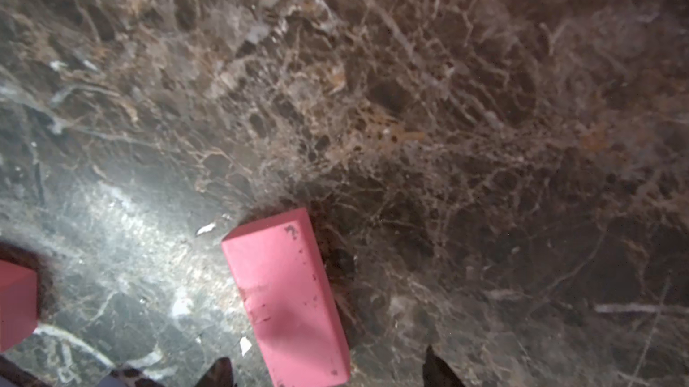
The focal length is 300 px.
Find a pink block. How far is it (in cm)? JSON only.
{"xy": [271, 249], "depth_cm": 9.8}
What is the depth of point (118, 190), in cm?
11.3
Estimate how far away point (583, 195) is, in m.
0.100
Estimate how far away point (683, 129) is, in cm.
9.3
